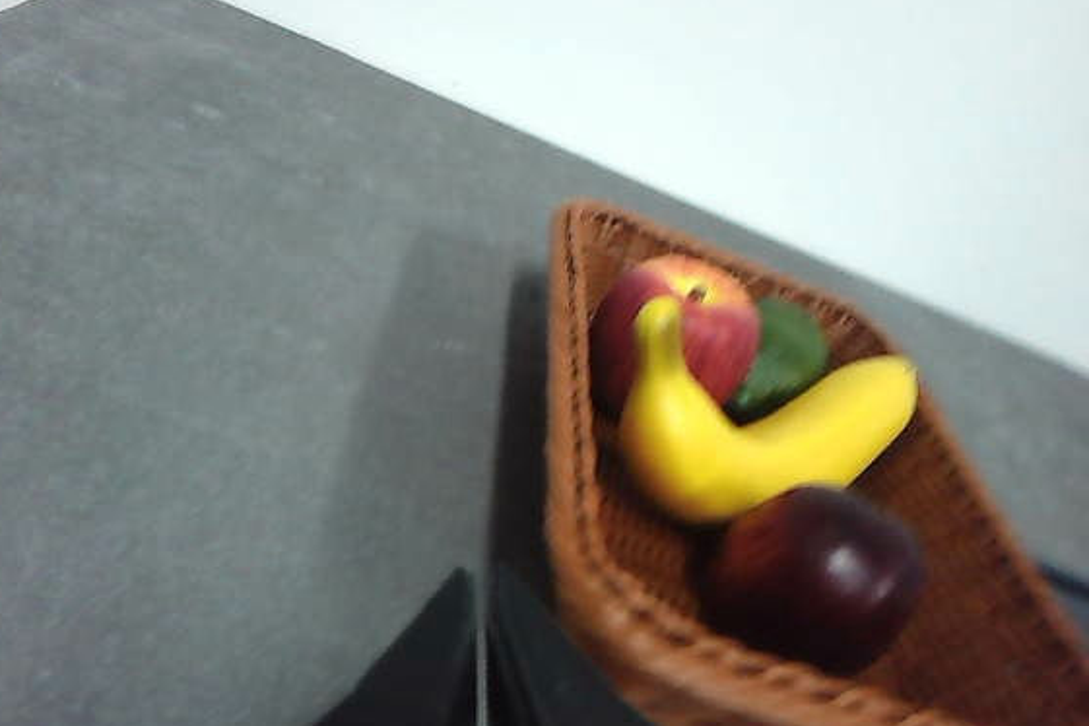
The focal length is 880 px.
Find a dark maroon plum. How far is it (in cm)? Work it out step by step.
Position in the image: (812, 577)
Edges: (719, 533), (908, 619)
Apparent size = √((908 - 719)² + (619 - 533)²) = 208 px
Actual size ≈ 6.7 cm
Distance from the camera = focal length · actual size / apparent size = 880 · 6.7 / 208 = 28.3 cm
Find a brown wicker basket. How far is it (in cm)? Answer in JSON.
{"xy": [758, 721], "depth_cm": 24.5}
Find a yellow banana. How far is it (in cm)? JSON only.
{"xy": [721, 441], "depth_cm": 31.6}
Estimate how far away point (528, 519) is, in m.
0.332
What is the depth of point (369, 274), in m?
0.431
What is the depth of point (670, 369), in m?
0.301
